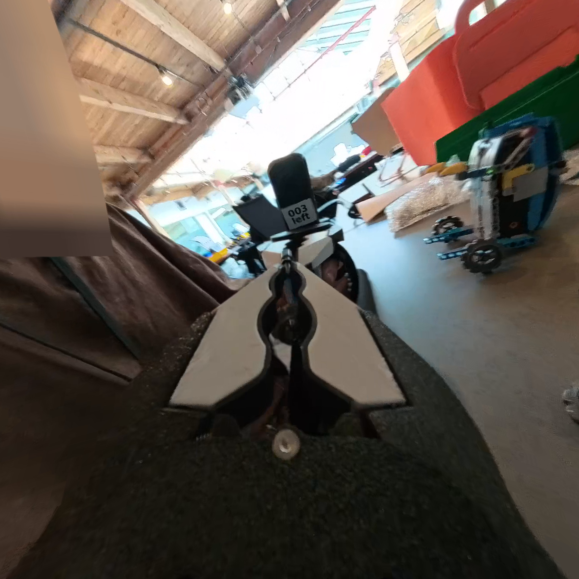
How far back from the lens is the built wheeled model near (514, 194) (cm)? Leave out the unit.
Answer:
25
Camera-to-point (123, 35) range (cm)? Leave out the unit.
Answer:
285
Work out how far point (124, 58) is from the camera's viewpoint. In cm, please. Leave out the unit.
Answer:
313
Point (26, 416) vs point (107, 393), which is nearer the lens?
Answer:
point (26, 416)
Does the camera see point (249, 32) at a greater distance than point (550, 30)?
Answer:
Yes
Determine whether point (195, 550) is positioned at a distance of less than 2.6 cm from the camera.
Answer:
No
